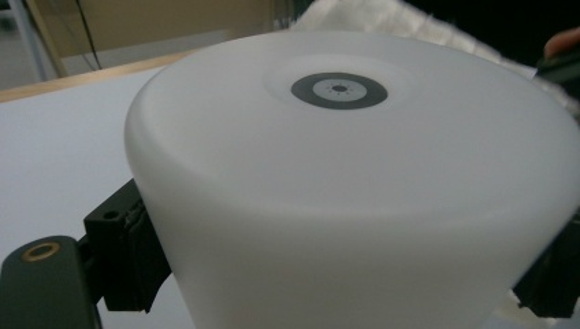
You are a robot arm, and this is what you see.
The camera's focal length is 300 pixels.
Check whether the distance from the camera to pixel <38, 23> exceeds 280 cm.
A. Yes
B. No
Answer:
B. No
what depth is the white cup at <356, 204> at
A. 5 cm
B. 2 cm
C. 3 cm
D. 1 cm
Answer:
A. 5 cm
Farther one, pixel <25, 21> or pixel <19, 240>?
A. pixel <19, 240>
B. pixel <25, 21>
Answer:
B. pixel <25, 21>
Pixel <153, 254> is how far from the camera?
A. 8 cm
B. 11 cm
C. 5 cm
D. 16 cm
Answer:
A. 8 cm
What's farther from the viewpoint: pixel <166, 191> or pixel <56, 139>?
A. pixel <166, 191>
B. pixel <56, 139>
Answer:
B. pixel <56, 139>
